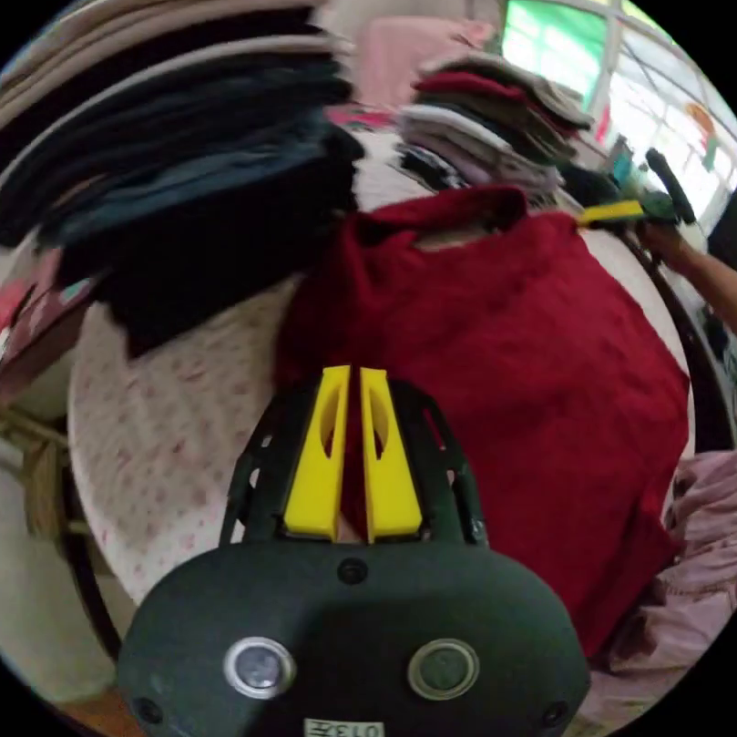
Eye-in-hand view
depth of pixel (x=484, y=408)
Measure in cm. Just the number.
21.5
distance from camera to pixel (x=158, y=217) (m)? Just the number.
0.147
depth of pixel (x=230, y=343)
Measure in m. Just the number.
0.241
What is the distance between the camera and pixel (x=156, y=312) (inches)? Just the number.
7.9
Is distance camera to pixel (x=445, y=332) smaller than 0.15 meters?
no
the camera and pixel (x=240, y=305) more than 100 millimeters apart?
yes
